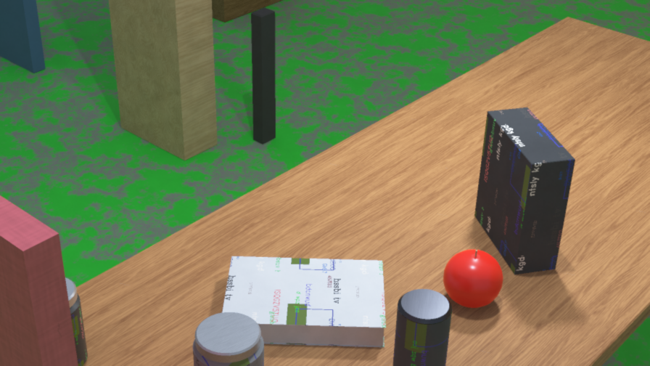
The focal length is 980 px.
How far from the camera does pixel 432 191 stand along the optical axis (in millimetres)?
1631

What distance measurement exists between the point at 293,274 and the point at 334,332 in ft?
0.403

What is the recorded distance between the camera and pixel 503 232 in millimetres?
1460

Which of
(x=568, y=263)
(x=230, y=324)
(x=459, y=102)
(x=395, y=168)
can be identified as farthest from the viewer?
(x=459, y=102)

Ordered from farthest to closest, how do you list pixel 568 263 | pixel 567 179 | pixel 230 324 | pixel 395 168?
1. pixel 395 168
2. pixel 568 263
3. pixel 567 179
4. pixel 230 324

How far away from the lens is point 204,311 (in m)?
1.351

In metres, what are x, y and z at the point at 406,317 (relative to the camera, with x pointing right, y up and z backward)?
(0.097, -0.160, -1.166)

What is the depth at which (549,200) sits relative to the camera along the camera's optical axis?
1.380 metres

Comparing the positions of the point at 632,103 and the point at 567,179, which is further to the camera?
the point at 632,103

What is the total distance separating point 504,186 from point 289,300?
1.204 feet

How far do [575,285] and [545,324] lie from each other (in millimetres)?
106

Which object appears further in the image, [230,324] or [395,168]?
[395,168]

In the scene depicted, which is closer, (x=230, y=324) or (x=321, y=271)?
(x=230, y=324)

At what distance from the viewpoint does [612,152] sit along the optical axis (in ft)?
5.765

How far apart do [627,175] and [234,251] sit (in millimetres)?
702

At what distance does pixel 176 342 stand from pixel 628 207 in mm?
778

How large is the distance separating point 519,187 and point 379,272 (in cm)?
23.3

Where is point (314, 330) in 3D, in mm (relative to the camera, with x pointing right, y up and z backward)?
(-14, -193, -1285)

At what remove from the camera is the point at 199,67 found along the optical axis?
2954mm

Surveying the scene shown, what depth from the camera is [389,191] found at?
1628 millimetres

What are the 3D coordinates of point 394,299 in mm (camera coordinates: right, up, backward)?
(98, -165, -1384)

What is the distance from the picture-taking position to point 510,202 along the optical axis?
142.4 centimetres

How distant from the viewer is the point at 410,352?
1.186 metres
